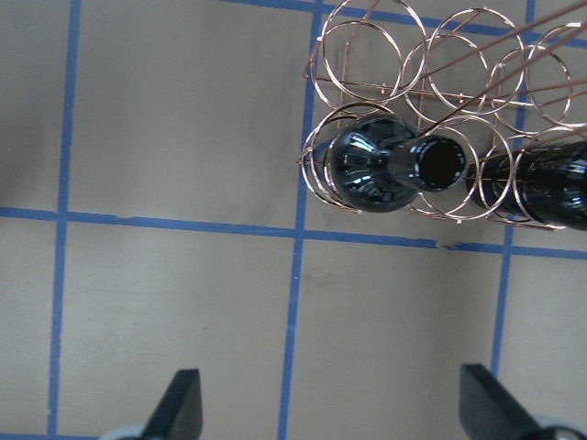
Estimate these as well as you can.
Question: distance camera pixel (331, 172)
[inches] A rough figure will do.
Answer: 12 in

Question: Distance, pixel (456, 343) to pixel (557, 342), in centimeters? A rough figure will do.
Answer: 12 cm

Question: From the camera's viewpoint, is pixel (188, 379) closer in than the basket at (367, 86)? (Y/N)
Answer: Y

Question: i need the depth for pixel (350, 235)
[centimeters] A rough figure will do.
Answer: 46 cm

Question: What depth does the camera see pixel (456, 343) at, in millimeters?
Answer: 482 mm

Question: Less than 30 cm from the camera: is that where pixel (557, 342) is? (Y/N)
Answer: N

